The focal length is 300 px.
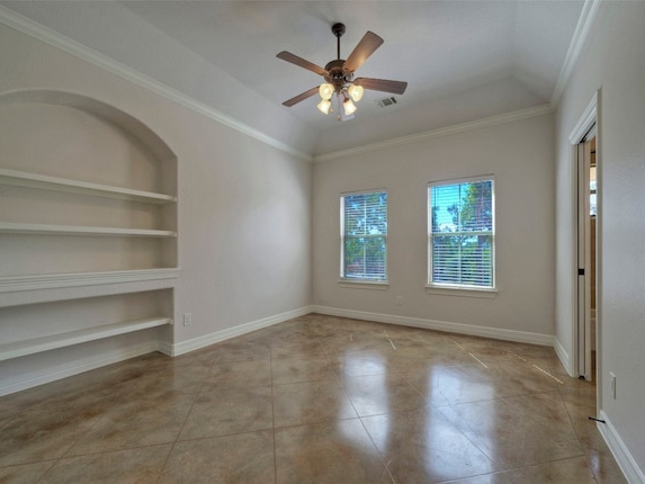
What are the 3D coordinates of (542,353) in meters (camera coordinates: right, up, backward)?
(2.49, -1.27, -3.30)

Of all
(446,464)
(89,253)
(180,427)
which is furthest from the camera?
(89,253)

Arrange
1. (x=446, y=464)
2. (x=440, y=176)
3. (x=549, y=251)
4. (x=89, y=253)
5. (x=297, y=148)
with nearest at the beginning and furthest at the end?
(x=446, y=464)
(x=89, y=253)
(x=549, y=251)
(x=440, y=176)
(x=297, y=148)

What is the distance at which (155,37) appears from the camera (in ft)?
9.40

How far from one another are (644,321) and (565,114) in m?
2.52

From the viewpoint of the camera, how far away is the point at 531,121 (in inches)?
145

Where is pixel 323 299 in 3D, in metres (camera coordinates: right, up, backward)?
(0.03, -1.07, -5.45)

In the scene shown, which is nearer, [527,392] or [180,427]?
[180,427]

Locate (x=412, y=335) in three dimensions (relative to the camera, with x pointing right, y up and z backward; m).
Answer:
(1.25, -1.30, -4.05)

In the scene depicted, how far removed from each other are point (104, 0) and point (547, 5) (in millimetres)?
3568

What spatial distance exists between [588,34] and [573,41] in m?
0.27

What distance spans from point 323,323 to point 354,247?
1.43 meters

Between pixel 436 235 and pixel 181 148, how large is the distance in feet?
11.9

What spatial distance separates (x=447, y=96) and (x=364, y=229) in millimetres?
2305

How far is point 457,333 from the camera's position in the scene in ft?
13.5

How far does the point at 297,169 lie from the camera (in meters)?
5.31

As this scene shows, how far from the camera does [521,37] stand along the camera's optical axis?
276cm

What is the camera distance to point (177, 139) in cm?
345

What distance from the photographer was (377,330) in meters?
4.35

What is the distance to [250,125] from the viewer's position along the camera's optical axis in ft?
14.0

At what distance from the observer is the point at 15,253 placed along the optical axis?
8.42 ft

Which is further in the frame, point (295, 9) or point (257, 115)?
point (257, 115)

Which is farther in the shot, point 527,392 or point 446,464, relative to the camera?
point 527,392
